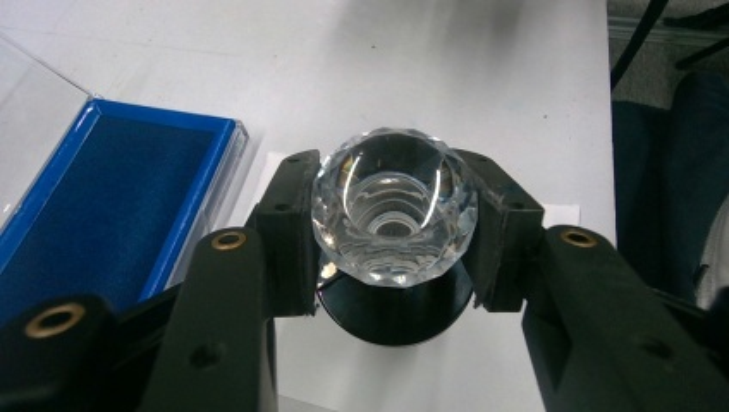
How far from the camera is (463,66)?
0.21 metres

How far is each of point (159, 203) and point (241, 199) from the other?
0.04 meters

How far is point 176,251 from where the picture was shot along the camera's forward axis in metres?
0.16

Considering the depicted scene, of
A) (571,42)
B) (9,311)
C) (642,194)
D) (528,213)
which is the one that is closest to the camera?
(528,213)

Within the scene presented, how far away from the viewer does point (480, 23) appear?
0.22 meters

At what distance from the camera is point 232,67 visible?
220 millimetres

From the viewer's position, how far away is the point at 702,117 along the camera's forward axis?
0.24 m

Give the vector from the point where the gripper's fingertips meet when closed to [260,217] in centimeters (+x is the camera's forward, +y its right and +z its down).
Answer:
(-2.8, -2.7, 0.7)

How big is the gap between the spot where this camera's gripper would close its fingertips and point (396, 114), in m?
0.10

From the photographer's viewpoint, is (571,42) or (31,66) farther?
(31,66)

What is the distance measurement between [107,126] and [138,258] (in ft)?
0.26

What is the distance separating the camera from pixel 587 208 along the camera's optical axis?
17.0cm

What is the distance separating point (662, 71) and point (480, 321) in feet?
3.86

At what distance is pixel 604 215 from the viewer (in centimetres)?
16.8

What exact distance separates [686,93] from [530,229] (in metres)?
0.26

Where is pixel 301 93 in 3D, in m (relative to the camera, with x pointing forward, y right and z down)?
(0.208, -0.035, -0.063)

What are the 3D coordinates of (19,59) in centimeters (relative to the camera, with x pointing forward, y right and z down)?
(23.6, -22.0, -9.4)

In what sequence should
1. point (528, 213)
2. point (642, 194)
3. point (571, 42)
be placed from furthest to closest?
1. point (642, 194)
2. point (571, 42)
3. point (528, 213)

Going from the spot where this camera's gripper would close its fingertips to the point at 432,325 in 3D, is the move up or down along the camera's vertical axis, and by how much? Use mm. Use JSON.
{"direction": "down", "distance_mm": 38}

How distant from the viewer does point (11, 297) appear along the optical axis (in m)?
0.15

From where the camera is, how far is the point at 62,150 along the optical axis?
0.18 m

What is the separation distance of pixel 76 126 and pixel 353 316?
0.592 feet

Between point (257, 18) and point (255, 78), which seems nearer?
point (255, 78)

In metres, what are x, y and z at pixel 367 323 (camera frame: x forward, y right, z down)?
(0.105, 0.001, 0.033)

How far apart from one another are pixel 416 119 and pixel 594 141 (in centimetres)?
8.8

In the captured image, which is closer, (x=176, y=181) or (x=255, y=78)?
(x=176, y=181)

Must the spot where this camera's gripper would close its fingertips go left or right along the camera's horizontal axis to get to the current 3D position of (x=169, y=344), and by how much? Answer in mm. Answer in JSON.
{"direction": "left", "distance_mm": 33}
